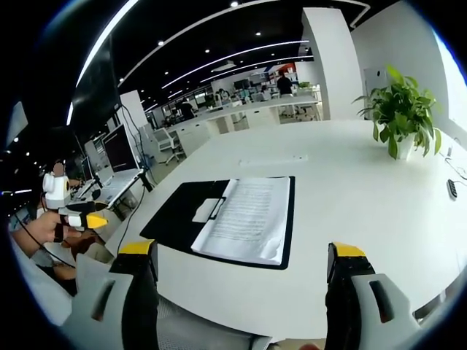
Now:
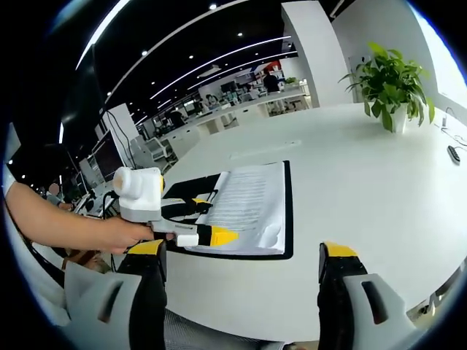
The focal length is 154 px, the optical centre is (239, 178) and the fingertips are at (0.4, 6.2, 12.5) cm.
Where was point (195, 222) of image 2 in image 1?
[204, 227]
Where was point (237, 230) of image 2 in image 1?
[242, 240]
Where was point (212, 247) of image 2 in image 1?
[218, 252]
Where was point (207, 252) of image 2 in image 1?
[213, 256]
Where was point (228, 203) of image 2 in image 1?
[235, 212]
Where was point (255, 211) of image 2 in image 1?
[260, 224]
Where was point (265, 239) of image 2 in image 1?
[266, 251]
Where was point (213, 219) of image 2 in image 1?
[220, 226]
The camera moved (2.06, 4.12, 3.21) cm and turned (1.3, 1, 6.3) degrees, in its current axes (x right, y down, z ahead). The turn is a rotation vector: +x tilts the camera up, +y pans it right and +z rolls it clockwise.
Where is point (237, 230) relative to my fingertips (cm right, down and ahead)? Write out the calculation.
Same point in image 1: (242, 240)
Lens distortion: too large to triangulate
Estimated depth: about 29.2 cm
Right of the camera: about -0.4 cm
Down from the camera: about 10.4 cm
Offset = (right, down, depth) - fingertips = (-0.4, 10.4, 29.2) - (0.4, 6.2, 12.5) = (-0.8, 4.2, 16.7) cm
Would closing now pinch that exact spot? no
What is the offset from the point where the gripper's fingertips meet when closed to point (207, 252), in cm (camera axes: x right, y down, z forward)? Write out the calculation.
Same point in image 1: (213, 256)
Lens distortion: too large to triangulate
Estimated depth: about 27.9 cm
Right of the camera: about -6.5 cm
Down from the camera: about 14.9 cm
Offset = (right, down, depth) - fingertips = (-6.5, 14.9, 27.9) - (0.4, 6.2, 12.5) = (-6.9, 8.7, 15.4) cm
Would closing now pinch that exact spot? no
